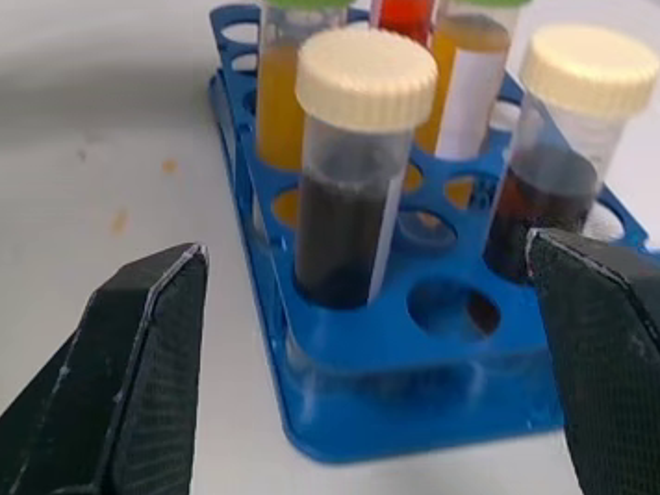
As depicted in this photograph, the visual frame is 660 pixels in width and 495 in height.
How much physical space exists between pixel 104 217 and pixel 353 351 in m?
0.15

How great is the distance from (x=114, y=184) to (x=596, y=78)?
0.22m

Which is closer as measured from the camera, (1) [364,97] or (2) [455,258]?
(1) [364,97]

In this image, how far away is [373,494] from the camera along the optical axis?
224 millimetres

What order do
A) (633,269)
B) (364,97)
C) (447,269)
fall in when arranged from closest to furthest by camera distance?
(633,269) → (364,97) → (447,269)

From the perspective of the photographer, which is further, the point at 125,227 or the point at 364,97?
the point at 125,227

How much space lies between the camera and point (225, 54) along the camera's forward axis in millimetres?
334

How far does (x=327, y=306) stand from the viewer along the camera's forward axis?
0.22 m

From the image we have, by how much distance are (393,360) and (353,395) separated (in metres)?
0.03

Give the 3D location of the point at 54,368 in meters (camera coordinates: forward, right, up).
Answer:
(0.069, -0.026, -0.012)

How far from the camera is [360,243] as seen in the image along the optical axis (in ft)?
0.68

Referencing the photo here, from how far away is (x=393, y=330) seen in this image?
0.22 metres

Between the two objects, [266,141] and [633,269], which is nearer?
[633,269]

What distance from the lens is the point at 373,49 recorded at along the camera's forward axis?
194 mm

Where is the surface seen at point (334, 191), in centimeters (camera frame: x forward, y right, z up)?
(19.8, 0.1, 1.5)

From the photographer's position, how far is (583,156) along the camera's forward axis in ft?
0.69

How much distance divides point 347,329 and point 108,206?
0.491 ft

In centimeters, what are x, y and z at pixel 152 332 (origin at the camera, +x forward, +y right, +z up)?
(7.4, -1.8, -0.9)

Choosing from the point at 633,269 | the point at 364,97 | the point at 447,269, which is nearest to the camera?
the point at 633,269

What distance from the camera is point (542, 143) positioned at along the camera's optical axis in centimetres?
21.0

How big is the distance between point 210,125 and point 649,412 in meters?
0.32

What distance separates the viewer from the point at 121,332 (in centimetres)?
7.3

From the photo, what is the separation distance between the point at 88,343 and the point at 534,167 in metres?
0.17
